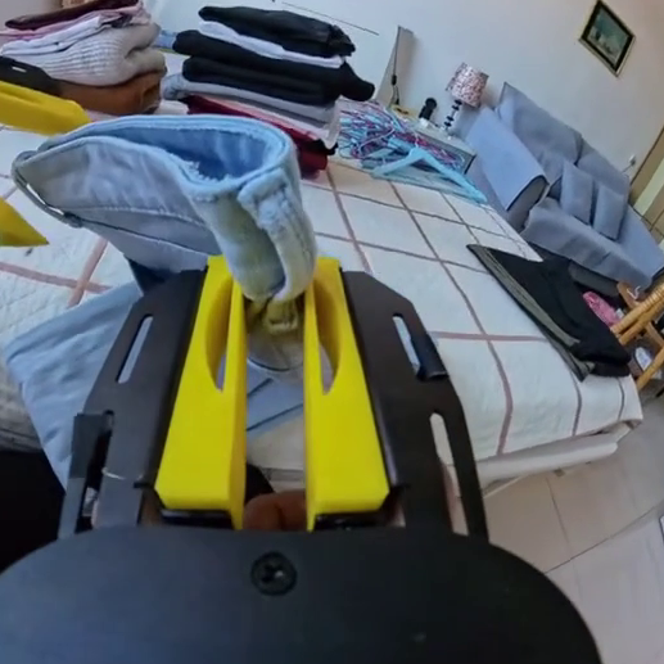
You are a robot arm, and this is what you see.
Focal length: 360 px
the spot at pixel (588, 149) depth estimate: 2.532 meters
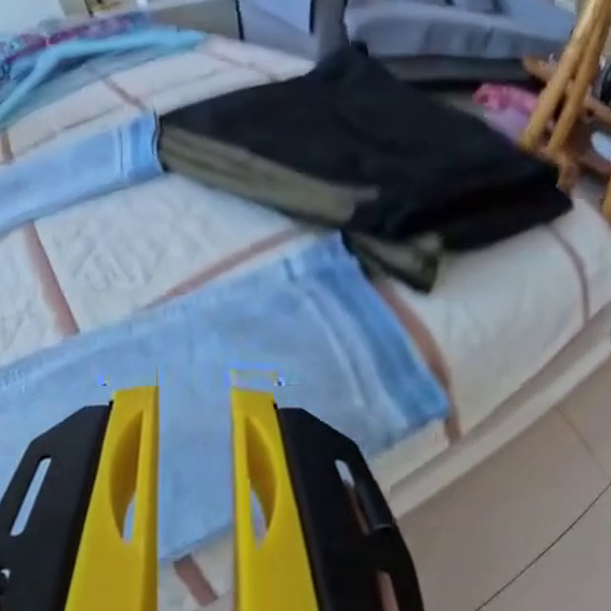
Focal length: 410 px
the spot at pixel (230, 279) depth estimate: 0.279 meters
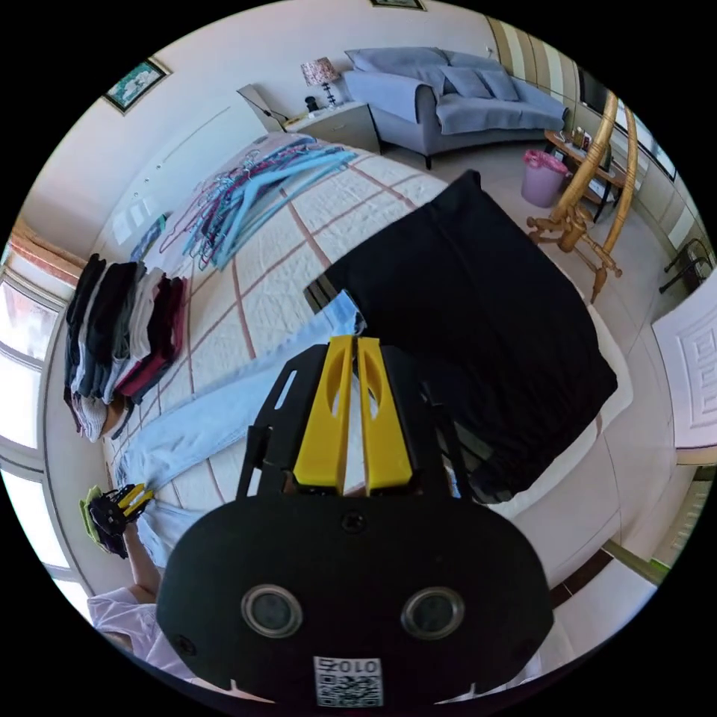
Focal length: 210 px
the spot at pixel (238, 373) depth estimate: 0.331 meters
